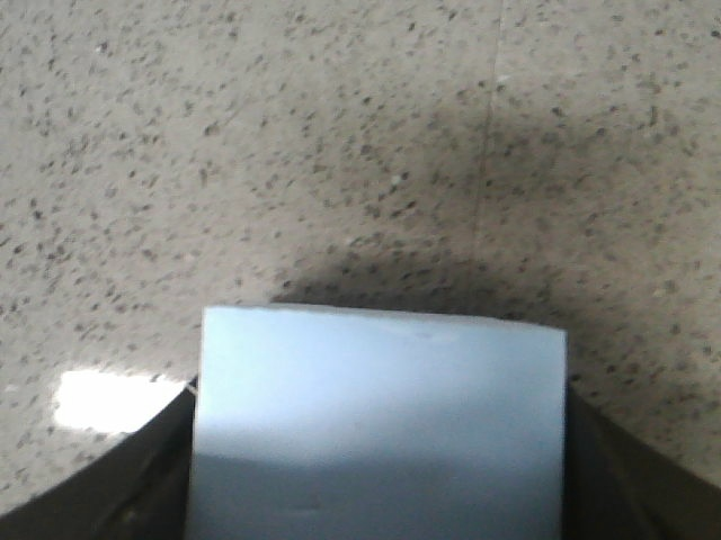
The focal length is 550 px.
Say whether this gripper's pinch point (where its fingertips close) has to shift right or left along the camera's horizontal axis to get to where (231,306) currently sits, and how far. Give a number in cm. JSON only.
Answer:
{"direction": "left", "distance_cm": 2.3}

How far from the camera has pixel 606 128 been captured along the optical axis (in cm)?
15.2

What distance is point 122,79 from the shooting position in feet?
0.510

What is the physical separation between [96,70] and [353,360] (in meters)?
0.121

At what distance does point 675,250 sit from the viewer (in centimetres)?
14.9

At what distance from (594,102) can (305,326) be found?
0.111 meters

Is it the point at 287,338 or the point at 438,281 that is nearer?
the point at 287,338

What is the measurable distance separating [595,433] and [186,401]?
0.220ft

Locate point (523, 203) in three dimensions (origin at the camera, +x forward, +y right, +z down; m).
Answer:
(0.151, 0.045, -0.015)

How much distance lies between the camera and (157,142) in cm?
15.4

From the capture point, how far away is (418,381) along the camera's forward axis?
0.284ft

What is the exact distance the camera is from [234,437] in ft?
0.282

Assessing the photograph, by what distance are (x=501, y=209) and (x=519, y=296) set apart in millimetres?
24

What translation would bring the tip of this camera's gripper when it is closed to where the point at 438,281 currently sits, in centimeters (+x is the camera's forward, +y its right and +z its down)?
(3.3, 1.9, -2.5)

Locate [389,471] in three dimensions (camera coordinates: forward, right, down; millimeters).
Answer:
(86, 5, 33)

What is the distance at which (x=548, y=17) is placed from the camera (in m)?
0.155

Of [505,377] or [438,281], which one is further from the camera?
[438,281]

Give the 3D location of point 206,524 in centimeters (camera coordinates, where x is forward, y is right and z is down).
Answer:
(8.5, -2.3, 4.1)

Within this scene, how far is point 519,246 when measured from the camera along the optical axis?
0.150 m

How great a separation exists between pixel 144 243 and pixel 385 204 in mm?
66

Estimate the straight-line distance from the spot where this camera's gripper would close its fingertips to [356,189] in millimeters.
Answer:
62

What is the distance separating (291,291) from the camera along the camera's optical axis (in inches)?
5.88

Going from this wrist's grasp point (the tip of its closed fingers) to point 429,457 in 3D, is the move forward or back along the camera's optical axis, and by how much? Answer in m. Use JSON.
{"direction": "back", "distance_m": 0.031}

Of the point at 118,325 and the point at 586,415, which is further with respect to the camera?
the point at 118,325
